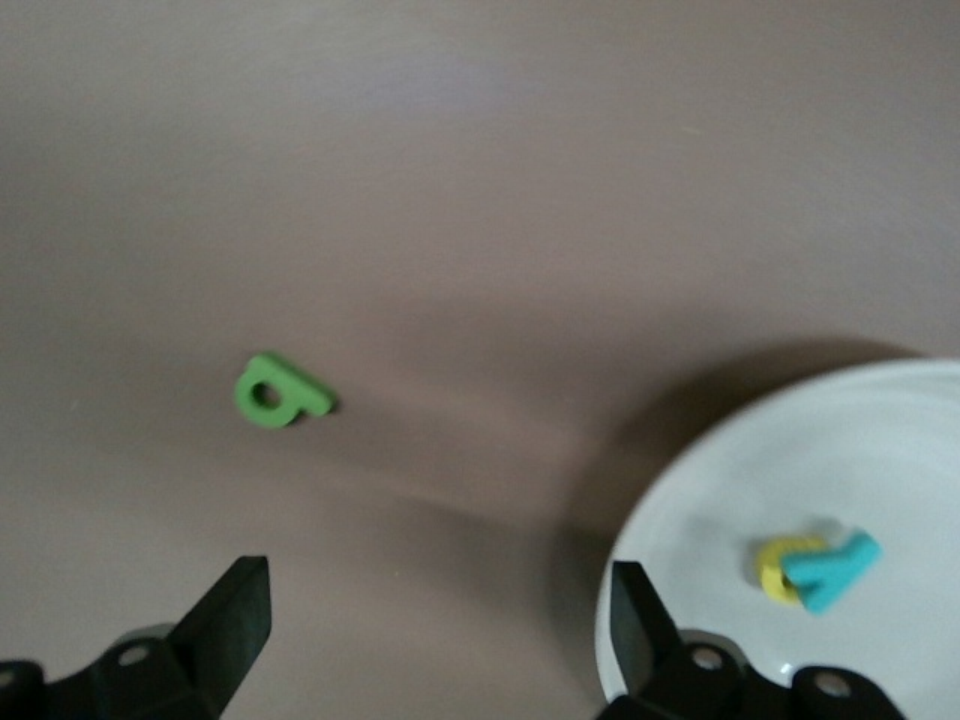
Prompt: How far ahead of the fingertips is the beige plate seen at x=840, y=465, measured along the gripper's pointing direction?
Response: 1.8 in.

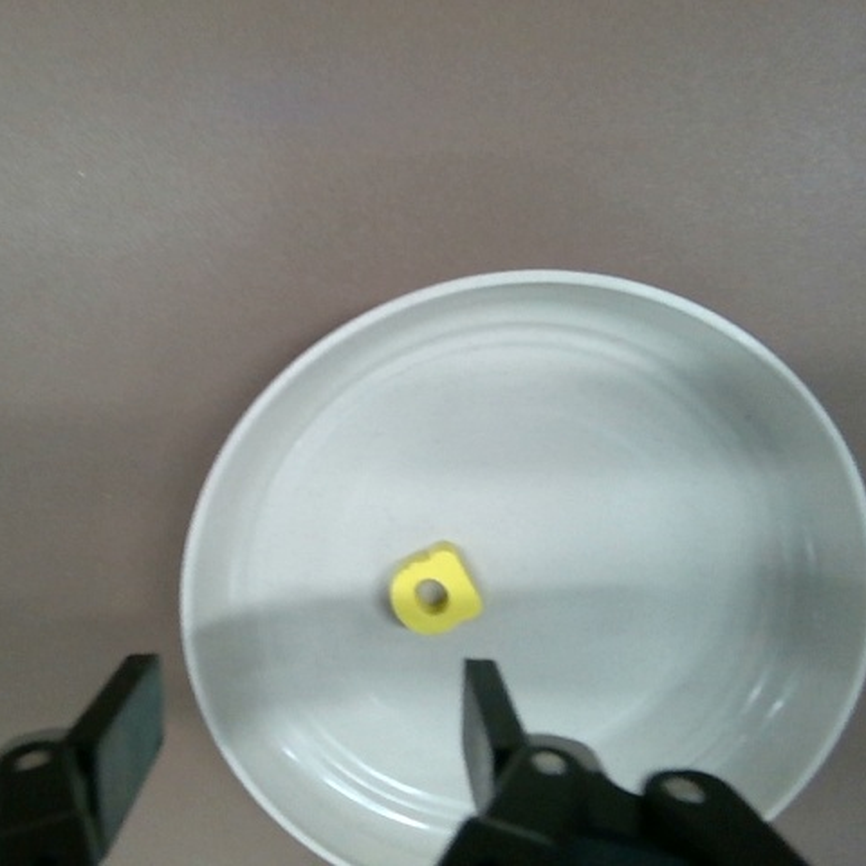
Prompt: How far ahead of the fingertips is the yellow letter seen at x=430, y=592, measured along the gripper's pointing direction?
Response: 2.2 in.

